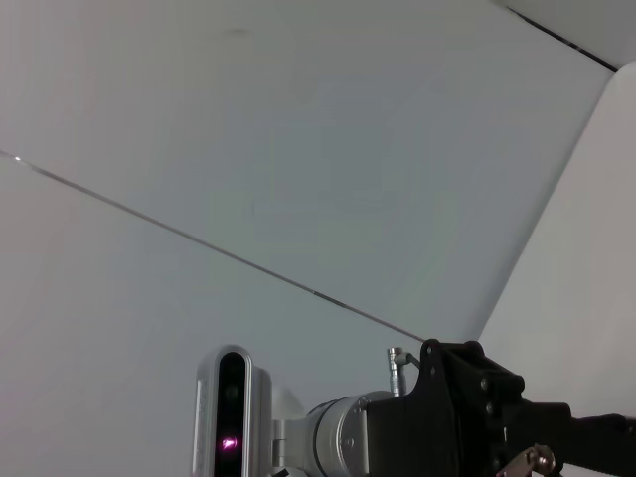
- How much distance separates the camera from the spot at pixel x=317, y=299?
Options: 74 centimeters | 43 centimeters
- 74 centimeters
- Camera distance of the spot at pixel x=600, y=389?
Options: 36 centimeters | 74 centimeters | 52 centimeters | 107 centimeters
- 52 centimeters
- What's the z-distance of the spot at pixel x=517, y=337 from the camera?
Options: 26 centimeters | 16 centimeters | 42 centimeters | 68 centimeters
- 68 centimeters
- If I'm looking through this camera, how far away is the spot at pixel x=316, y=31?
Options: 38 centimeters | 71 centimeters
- 71 centimeters
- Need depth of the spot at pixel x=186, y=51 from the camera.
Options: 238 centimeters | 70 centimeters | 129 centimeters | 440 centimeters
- 70 centimeters
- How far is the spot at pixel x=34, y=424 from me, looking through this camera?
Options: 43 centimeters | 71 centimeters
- 71 centimeters
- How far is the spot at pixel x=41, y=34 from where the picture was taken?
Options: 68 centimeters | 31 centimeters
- 68 centimeters
